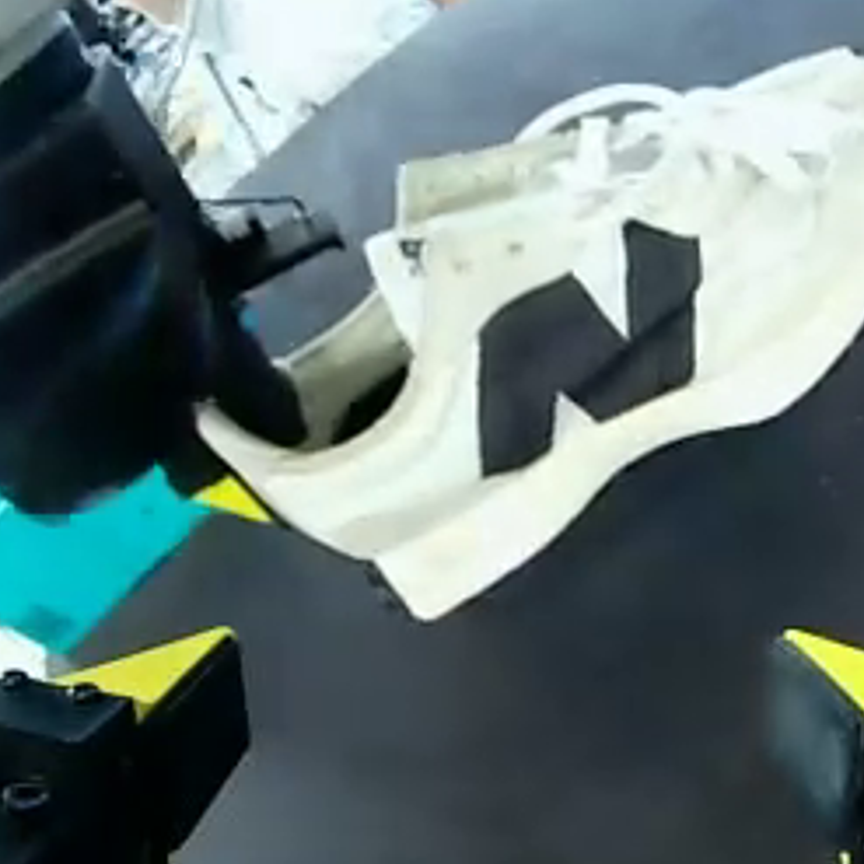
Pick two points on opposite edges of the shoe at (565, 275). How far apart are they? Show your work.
Physical size ≈ 11.4 cm
Edge pixels: (491, 152), (666, 443)
Size in pixels = √((666 − 491)² + (443 − 152)²) = 340 px
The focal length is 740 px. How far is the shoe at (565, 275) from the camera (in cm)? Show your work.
Depth = focal length × physical size ÷ size in pixels = 740 × 11.4 ÷ 340 = 24.8 cm
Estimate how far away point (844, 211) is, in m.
0.225
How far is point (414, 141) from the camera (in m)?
0.779
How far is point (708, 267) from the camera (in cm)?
22.6
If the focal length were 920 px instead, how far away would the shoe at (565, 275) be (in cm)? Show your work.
Depth = focal length × physical size ÷ size in pixels = 920 × 11.4 ÷ 340 = 30.8 cm
